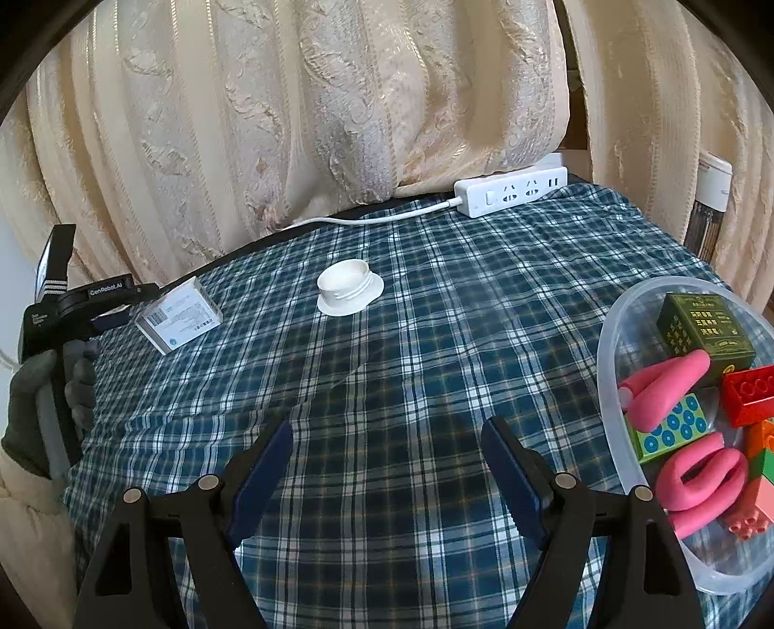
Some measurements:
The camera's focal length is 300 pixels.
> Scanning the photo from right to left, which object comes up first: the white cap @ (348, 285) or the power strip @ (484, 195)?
the power strip
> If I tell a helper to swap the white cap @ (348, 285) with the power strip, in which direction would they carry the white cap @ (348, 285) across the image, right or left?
right
